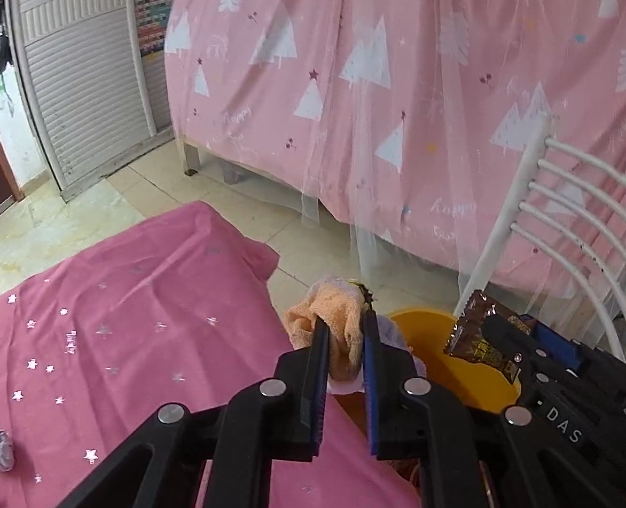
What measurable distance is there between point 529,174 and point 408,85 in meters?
0.555

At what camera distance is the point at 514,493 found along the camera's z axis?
0.043 metres

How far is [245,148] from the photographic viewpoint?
1289mm

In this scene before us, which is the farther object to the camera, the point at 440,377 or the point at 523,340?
the point at 440,377

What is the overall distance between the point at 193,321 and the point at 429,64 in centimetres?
85.4

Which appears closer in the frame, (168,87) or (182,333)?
(182,333)

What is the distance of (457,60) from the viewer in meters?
0.718

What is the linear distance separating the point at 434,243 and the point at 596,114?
617 millimetres

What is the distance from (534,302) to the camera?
0.797 meters

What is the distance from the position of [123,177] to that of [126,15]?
3.394 feet

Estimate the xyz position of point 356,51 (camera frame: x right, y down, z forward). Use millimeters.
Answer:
(119, -615, 855)

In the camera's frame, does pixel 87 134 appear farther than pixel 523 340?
Yes

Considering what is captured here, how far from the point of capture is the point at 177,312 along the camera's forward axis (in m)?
0.238

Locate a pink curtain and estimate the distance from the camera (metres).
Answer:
(423, 68), 0.745 metres

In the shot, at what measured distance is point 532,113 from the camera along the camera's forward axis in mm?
706

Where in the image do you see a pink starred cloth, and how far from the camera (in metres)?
[103,334], 0.221 metres

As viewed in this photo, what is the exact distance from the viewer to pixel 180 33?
46.30 inches

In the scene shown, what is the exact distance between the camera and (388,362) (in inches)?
3.47

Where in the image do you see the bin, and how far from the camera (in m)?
(423,334), 0.386 m

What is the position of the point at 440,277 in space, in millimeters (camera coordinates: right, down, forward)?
(472, 91, 1157)
